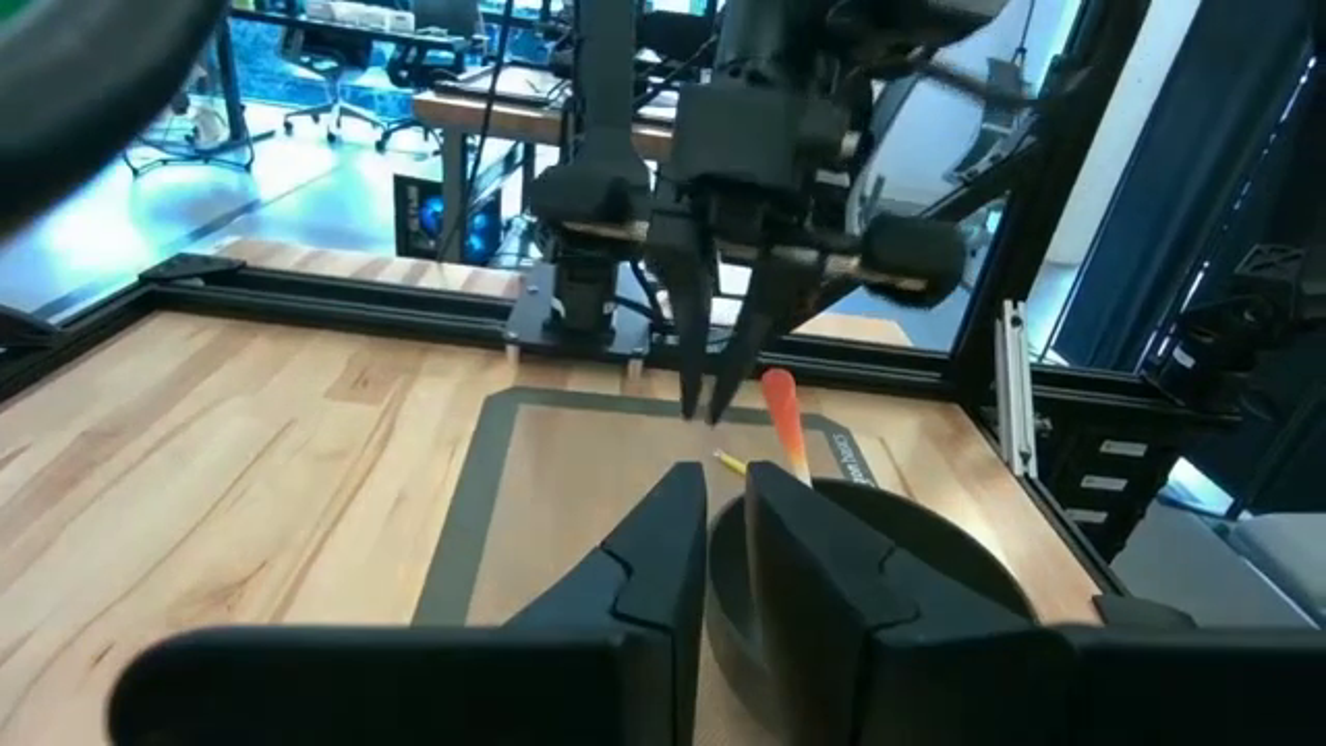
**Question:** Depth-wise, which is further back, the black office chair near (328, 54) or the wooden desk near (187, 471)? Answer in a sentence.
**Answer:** The black office chair sits farther back.

